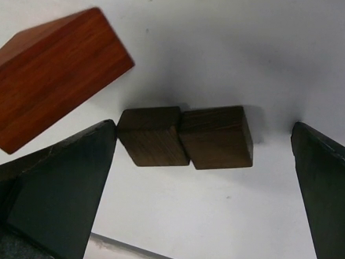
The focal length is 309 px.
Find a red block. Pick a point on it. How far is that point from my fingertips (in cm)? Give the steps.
Where the fingertips would meet: pixel (202, 128), depth ≈ 14.9 cm
Red block: pixel (43, 90), depth ≈ 11.4 cm
Ahead = object depth − fingertip depth = 11.4 − 14.9 = -3.5 cm
Right of the fingertips ≈ -5.8 cm
Down from the fingertips ≈ -1.8 cm
Distance = √(ahead² + right² + down²) = √((-3.5)² + (-5.8)² + (-1.8)²) = 7.0 cm
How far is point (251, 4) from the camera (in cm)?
10.8
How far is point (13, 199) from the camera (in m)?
0.07
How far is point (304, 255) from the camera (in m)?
0.25
